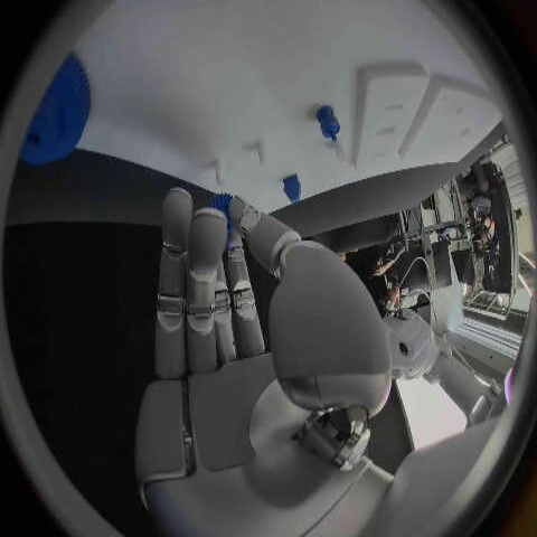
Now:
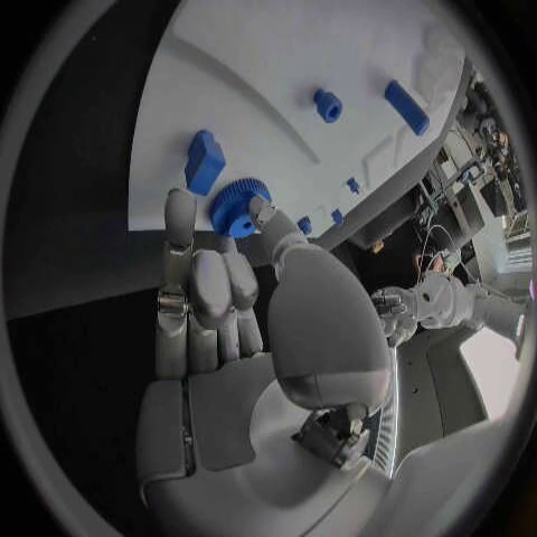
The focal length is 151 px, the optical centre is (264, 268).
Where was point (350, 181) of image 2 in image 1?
[324, 112]
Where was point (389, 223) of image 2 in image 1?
[358, 240]
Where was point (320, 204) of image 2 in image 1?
[254, 137]
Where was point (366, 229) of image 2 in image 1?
[333, 236]
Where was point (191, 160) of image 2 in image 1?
moved
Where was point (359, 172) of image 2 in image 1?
[346, 107]
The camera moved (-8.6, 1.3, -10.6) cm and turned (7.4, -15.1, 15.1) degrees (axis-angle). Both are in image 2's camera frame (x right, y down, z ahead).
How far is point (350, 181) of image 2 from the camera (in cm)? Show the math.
Match in image 1: (324, 112)
Lens distortion: too large to triangulate
Estimated depth ≈ 18.5 cm
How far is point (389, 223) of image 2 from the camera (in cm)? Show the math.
Match in image 1: (358, 240)
Lens distortion: too large to triangulate
Estimated depth ≈ 104.8 cm
